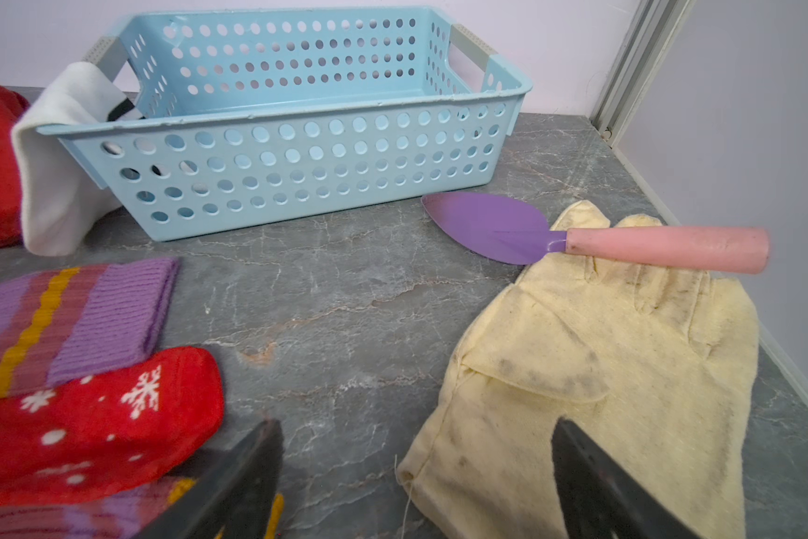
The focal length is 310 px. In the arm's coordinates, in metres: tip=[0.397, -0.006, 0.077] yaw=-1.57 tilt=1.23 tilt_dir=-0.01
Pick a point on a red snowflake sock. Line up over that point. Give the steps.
Red snowflake sock: pixel (83, 425)
Where the gripper would land: (411, 481)
Error right in the image: about -0.150 m
Error up in the image: about 0.018 m
Image right, in the arm's axes = (cos(yaw), sin(yaw)) = (cos(-1.57), sin(-1.57)) = (0.001, -1.000)
Image up, in the arm's axes = (-sin(yaw), cos(yaw)) = (1.000, 0.001)
Move = error right * image right + error up * image up = -0.150 * (0.001, -1.000) + 0.018 * (1.000, 0.001) = (0.018, 0.150) m
Target = tip + move = (0.397, -0.006) + (0.018, 0.150) = (0.415, 0.144) m
Length of the move = sqrt(0.018^2 + 0.150^2) = 0.151 m
Lined up before moving (within 0.02 m)? 0.151 >= 0.02, so no
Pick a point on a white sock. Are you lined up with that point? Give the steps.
White sock: pixel (60, 159)
Where the gripper would land: (411, 481)
Error right in the image: about -0.194 m
Error up in the image: about 0.124 m
Image right, in the arm's axes = (cos(yaw), sin(yaw)) = (cos(-1.57), sin(-1.57)) = (0.001, -1.000)
Image up, in the arm's axes = (-sin(yaw), cos(yaw)) = (1.000, 0.001)
Move = error right * image right + error up * image up = -0.194 * (0.001, -1.000) + 0.124 * (1.000, 0.001) = (0.124, 0.194) m
Target = tip + move = (0.397, -0.006) + (0.124, 0.194) = (0.521, 0.188) m
Length of the move = sqrt(0.124^2 + 0.194^2) = 0.230 m
Lined up (within 0.02 m)? 0.230 >= 0.02, so no
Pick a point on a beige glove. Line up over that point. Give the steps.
Beige glove: pixel (595, 378)
Where the gripper would land: (411, 481)
Error right in the image: about 0.095 m
Error up in the image: about 0.044 m
Image right, in the arm's axes = (cos(yaw), sin(yaw)) = (cos(-1.57), sin(-1.57)) = (0.001, -1.000)
Image up, in the arm's axes = (-sin(yaw), cos(yaw)) = (1.000, 0.001)
Move = error right * image right + error up * image up = 0.095 * (0.001, -1.000) + 0.044 * (1.000, 0.001) = (0.044, -0.095) m
Target = tip + move = (0.397, -0.006) + (0.044, -0.095) = (0.441, -0.101) m
Length of the move = sqrt(0.044^2 + (-0.095)^2) = 0.105 m
Lined up before moving (within 0.02 m)? 0.105 >= 0.02, so no
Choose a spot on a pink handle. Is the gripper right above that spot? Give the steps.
Pink handle: pixel (643, 247)
Where the gripper would land: (411, 481)
Error right in the image: about 0.146 m
Error up in the image: about 0.118 m
Image right, in the arm's axes = (cos(yaw), sin(yaw)) = (cos(-1.57), sin(-1.57)) = (0.001, -1.000)
Image up, in the arm's axes = (-sin(yaw), cos(yaw)) = (1.000, 0.001)
Move = error right * image right + error up * image up = 0.146 * (0.001, -1.000) + 0.118 * (1.000, 0.001) = (0.118, -0.146) m
Target = tip + move = (0.397, -0.006) + (0.118, -0.146) = (0.515, -0.152) m
Length of the move = sqrt(0.118^2 + (-0.146)^2) = 0.188 m
Lined up (within 0.02 m)? 0.188 >= 0.02, so no
